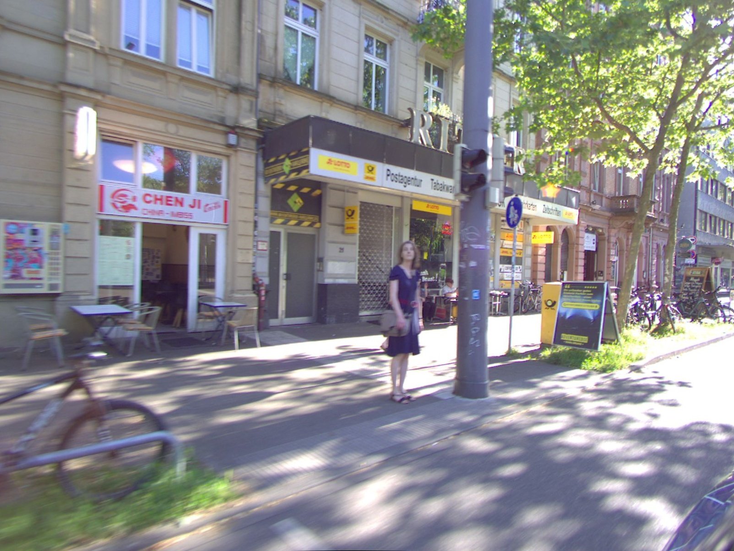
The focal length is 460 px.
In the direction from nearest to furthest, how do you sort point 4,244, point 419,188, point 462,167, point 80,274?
point 462,167
point 4,244
point 80,274
point 419,188

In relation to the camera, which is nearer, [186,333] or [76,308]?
[76,308]

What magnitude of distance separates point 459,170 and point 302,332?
5.65 meters

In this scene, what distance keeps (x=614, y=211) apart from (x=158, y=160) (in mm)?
21259

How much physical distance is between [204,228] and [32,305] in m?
3.24

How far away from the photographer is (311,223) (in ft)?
36.3

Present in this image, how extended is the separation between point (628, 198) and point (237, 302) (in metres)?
20.6

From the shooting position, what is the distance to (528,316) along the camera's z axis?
1511 centimetres

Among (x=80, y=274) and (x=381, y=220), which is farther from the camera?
(x=381, y=220)

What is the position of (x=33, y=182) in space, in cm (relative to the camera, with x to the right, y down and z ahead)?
(-542, -144, 722)

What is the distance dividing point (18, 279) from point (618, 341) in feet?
34.7

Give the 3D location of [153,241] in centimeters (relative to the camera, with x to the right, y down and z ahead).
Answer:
(-649, -99, 1362)

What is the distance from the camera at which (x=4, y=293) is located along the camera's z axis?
6829 mm

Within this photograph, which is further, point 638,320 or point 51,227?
point 638,320

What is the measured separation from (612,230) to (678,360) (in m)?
16.2

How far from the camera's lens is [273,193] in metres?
10.4

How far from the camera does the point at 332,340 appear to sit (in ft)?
30.0

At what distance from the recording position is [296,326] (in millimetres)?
10547

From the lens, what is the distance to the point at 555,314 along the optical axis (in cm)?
933

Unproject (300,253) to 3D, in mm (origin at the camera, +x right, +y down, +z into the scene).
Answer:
(-1623, -526, 11034)

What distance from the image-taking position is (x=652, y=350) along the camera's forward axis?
8628mm

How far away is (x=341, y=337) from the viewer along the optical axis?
31.1 ft

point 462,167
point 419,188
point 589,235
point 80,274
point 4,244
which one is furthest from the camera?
point 589,235
